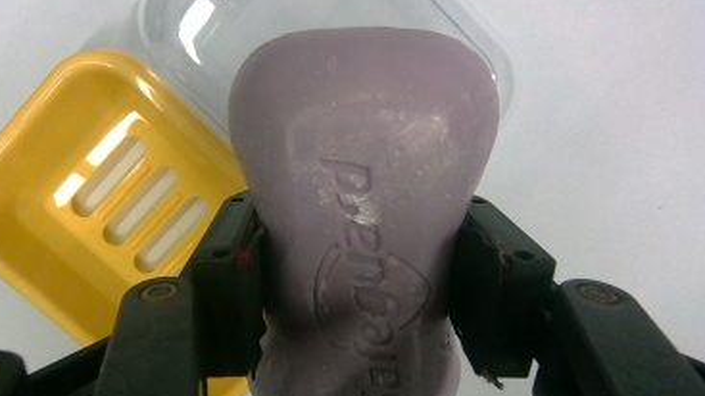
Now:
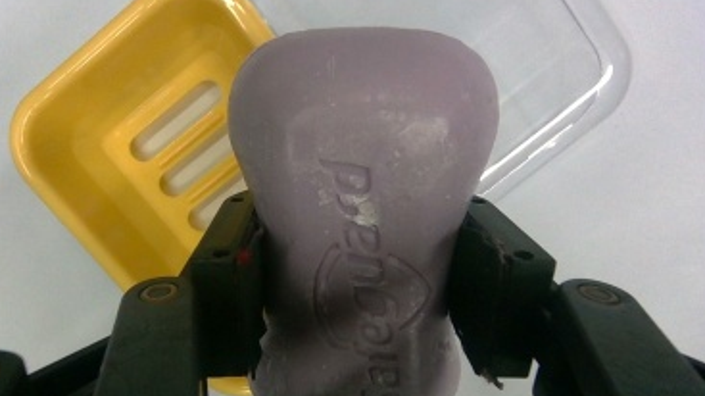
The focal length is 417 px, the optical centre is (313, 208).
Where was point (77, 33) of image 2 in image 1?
[11, 108]
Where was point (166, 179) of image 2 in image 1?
[109, 230]
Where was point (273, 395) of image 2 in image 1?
on the gripper
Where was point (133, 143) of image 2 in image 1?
[74, 201]
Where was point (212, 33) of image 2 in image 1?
[125, 95]
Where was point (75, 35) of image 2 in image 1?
[10, 110]
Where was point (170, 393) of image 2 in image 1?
on the gripper
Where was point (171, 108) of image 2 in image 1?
[103, 165]
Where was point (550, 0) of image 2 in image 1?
[438, 18]
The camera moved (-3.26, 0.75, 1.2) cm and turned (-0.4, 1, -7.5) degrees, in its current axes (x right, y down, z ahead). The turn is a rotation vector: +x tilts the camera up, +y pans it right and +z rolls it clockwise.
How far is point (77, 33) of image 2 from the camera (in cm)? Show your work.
Match in image 1: (11, 108)
Lens distortion: small
Without the rotation = (11, 108) rotated by (0.4, -1, 7.5) degrees = (15, 64)
Disparity in x = 15 - 77 = -62 px
Pixels from centre = 15 - 313 = -298 px
Depth = (focal length * move right - pixels from centre * move ahead) / disparity = (417 * (-3.26) - (-298) * 1.2) / (-62) = (-1359.42 - (-357.6)) / (-62) = -1001.82 / (-62) = 16.2 cm
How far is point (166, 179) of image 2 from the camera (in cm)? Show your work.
Match in image 1: (109, 230)
Lens distortion: small
Without the rotation = (109, 230) rotated by (0.4, -1, 7.5) degrees = (99, 200)
Disparity in x = 99 - 166 = -67 px
Pixels from centre = 99 - 313 = -214 px
Depth = (focal length * move right - pixels from centre * move ahead) / disparity = (417 * (-3.26) - (-214) * 1.2) / (-67) = (-1359.42 - (-256.8)) / (-67) = -1102.62 / (-67) = 16.5 cm
